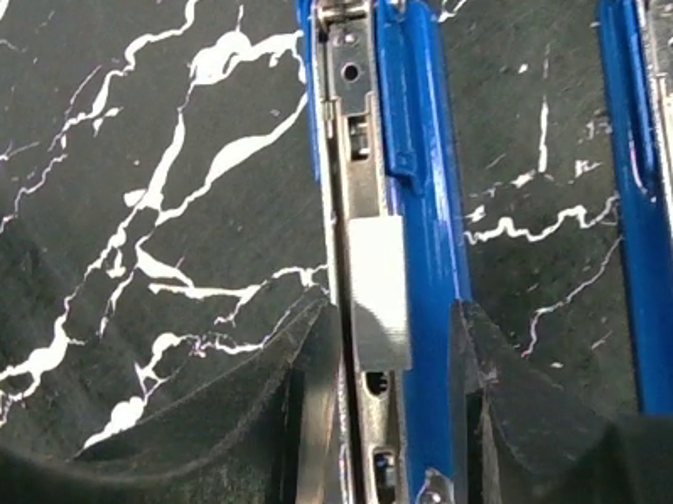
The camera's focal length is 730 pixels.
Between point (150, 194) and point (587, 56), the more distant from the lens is point (150, 194).
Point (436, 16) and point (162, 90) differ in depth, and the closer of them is point (436, 16).
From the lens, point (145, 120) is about 22.8 cm away.
